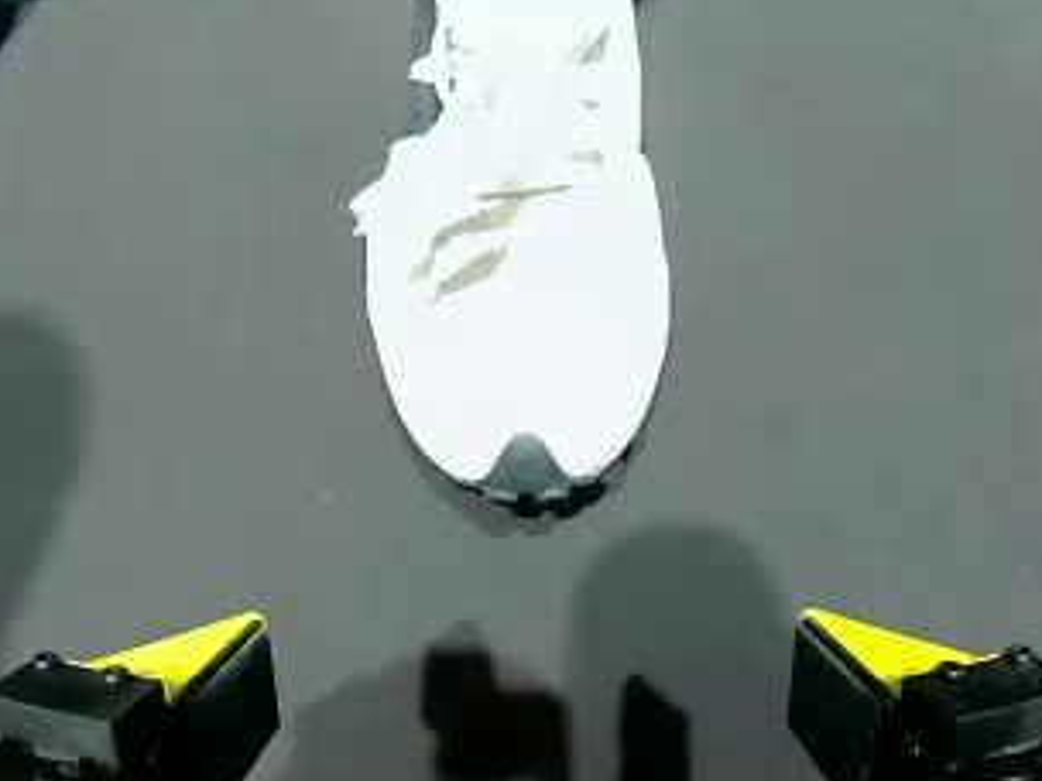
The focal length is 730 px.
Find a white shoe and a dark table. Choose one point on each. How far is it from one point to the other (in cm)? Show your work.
White shoe: at (512, 196), depth ≈ 21.7 cm
Dark table: at (964, 162), depth ≈ 30.6 cm
Offset in the image plane ≈ 22.7 cm
Depth offset = 30.6 − 21.7 = 8.9 cm
Straight-line distance = √(offset in the image plane² + depth offset²) = √(22.7² + 8.9²) = 24.4 cm
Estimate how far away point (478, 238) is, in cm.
21.8
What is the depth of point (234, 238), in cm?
29.5
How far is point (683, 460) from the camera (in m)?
0.252
